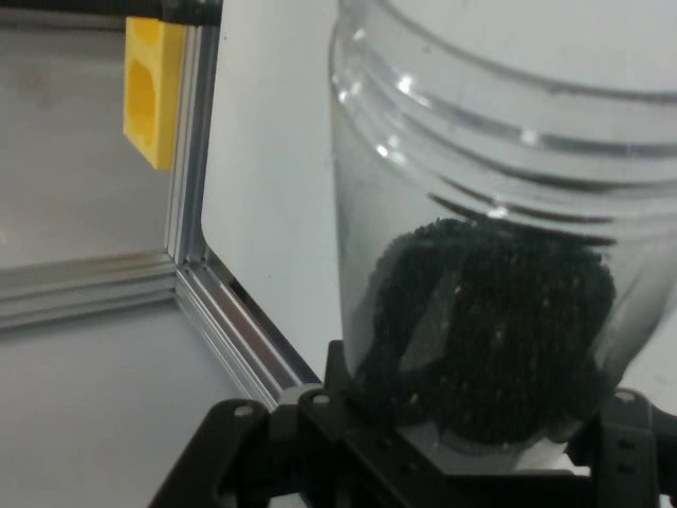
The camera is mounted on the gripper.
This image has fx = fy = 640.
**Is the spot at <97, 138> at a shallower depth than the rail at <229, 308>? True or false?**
False.

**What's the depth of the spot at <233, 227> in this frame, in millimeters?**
716 mm.

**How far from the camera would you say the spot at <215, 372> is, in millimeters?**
852 mm.

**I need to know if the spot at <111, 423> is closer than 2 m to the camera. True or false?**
True.

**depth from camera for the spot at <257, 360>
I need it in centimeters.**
80.8 cm.

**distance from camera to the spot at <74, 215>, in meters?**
1.131 m.

